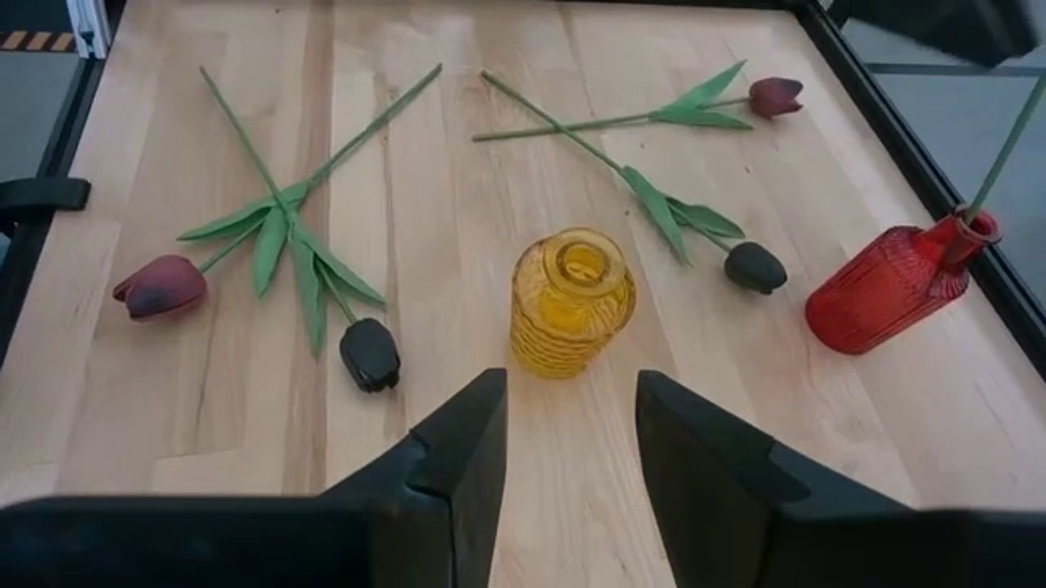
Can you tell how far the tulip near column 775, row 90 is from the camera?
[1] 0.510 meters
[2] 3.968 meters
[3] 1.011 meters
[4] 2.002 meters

1

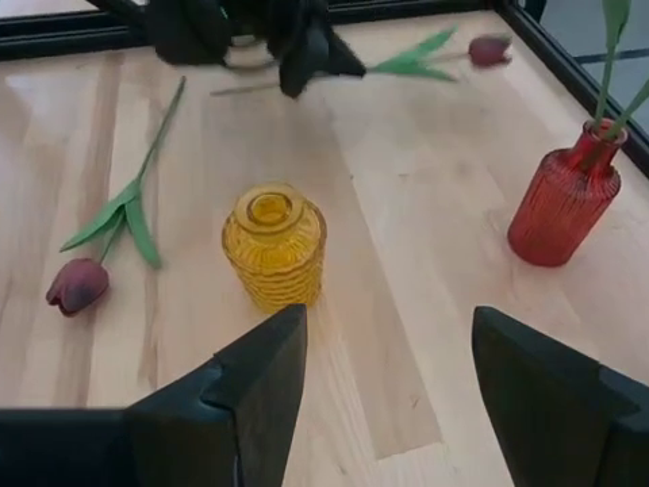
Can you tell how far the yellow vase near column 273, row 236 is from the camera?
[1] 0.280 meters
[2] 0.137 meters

1

